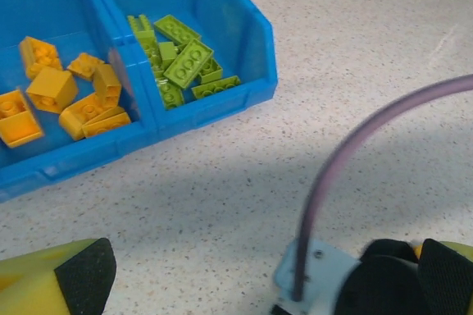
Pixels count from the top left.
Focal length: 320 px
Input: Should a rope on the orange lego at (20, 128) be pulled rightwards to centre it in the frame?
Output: Yes
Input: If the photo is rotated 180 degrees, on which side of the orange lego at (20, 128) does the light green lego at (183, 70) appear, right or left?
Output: Left
